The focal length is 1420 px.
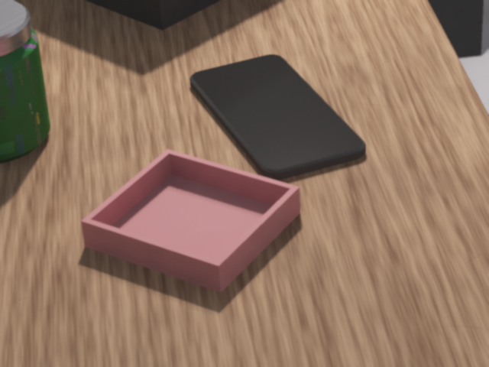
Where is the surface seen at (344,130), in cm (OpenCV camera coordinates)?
(7.0, -3.7, 100.4)

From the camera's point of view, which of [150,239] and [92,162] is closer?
[150,239]

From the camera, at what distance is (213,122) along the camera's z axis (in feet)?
3.406

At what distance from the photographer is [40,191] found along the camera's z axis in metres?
0.972

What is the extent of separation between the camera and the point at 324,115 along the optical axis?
40.23 inches

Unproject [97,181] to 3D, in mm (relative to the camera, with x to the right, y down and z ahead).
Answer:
(-101, -1, 979)

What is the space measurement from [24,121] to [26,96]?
0.061 feet

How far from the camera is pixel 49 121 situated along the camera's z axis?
3.373 feet

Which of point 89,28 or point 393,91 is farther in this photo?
point 89,28

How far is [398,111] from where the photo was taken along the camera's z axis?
103.8 cm

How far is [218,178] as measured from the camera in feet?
3.128

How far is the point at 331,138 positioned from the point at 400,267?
148 mm

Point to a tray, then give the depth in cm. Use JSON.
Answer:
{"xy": [192, 219], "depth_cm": 92.9}

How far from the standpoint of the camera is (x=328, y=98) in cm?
106.0

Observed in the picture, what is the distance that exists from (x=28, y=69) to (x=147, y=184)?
11.9 cm

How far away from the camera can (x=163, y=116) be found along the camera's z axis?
1.049m

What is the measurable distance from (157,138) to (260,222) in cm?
16.2

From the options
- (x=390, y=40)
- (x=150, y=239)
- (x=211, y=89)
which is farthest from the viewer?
(x=390, y=40)
